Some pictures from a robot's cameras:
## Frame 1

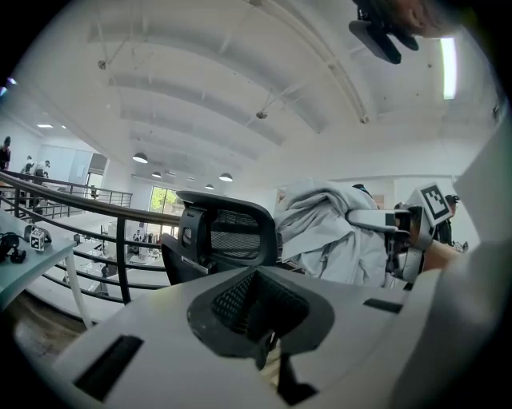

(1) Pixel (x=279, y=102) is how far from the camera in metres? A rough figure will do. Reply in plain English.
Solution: From the look of it, pixel (x=279, y=102) is 2.3 meters from the camera.
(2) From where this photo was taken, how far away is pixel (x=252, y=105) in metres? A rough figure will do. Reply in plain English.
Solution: In this image, the depth of pixel (x=252, y=105) is roughly 2.5 meters.
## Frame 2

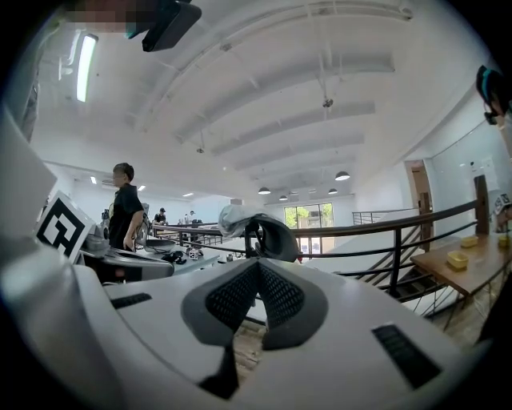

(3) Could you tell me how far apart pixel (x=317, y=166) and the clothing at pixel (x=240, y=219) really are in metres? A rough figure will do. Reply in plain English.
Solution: Pixel (x=317, y=166) and the clothing at pixel (x=240, y=219) are 5.5 meters apart.
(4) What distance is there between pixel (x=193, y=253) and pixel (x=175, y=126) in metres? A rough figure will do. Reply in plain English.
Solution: The distance from pixel (x=193, y=253) to pixel (x=175, y=126) is 3.6 meters.
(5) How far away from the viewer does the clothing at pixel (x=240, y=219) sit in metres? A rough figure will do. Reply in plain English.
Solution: From where the picture was taken, the clothing at pixel (x=240, y=219) is about 0.4 meters away.
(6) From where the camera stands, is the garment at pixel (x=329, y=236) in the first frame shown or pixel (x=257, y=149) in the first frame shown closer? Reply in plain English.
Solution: Looking at the garment at pixel (x=329, y=236) in the first frame shown and pixel (x=257, y=149) in the first frame shown, the camera sits closer to the garment at pixel (x=329, y=236) in the first frame shown.
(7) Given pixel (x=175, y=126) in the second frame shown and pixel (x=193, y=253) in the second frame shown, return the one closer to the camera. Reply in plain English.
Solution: Measured from the camera, the closer of pixel (x=175, y=126) in the second frame shown and pixel (x=193, y=253) in the second frame shown is pixel (x=193, y=253) in the second frame shown.
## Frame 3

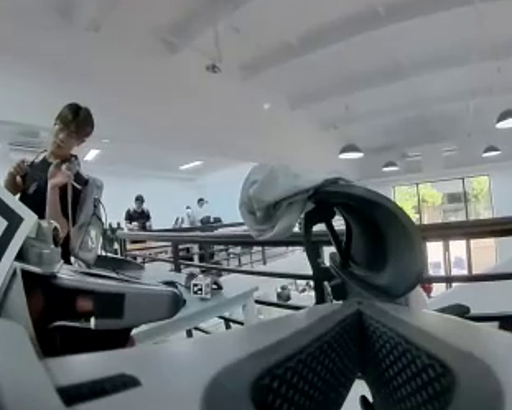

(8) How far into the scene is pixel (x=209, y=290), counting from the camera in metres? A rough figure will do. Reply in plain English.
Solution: From the viewpoint of this photo, pixel (x=209, y=290) is 1.3 meters away.
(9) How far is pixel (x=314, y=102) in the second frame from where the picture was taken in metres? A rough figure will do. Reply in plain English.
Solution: Pixel (x=314, y=102) in the second frame is at a depth of 2.3 meters.
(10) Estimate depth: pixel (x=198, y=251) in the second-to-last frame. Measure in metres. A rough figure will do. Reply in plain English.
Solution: Pixel (x=198, y=251) in the second-to-last frame is at a depth of 1.1 meters.
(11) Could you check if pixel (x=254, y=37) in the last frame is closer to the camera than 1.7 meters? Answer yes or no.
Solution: No.
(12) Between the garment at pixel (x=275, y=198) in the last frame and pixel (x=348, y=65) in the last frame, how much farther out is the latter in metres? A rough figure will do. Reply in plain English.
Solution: The front-to-back separation from the garment at pixel (x=275, y=198) in the last frame back to pixel (x=348, y=65) in the last frame is 3.6 meters.
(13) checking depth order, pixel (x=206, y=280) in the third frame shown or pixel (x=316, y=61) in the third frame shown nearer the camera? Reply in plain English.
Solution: Between pixel (x=316, y=61) in the third frame shown and pixel (x=206, y=280) in the third frame shown, the nearer to the camera turns out to be pixel (x=206, y=280) in the third frame shown.
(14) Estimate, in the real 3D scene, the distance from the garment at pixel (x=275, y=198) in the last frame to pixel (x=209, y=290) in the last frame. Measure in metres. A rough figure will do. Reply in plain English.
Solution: Measured in 3D, the distance from the garment at pixel (x=275, y=198) in the last frame to pixel (x=209, y=290) in the last frame is 1.0 meters.
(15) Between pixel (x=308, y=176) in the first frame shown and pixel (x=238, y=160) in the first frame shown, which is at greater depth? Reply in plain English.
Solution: Between pixel (x=238, y=160) in the first frame shown and pixel (x=308, y=176) in the first frame shown, the one that lies farther from the camera is pixel (x=238, y=160) in the first frame shown.
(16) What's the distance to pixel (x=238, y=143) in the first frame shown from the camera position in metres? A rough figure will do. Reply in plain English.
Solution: The estimated depth of pixel (x=238, y=143) in the first frame shown from the camera is 4.2 meters.
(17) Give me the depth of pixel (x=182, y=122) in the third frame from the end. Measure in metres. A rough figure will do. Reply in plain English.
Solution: Pixel (x=182, y=122) in the third frame from the end sits 3.2 meters from the camera.
